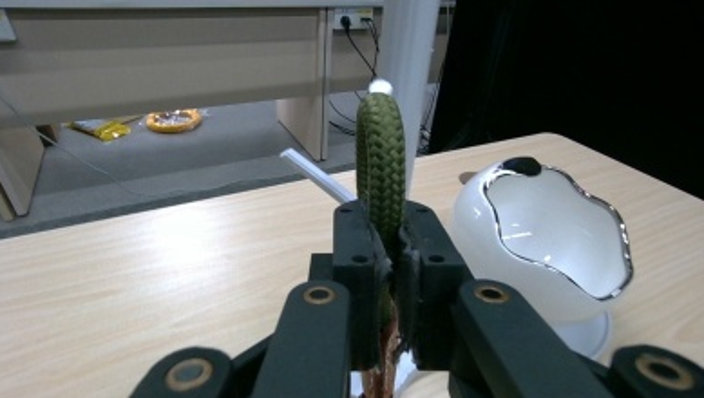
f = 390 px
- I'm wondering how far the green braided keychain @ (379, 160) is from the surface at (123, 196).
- 172.4 cm
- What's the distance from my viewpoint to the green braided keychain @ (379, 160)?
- 9.4 cm
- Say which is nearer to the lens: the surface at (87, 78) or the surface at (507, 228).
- The surface at (507, 228)
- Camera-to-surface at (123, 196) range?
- 155.4 cm
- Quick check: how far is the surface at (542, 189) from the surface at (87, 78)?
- 147.4 cm
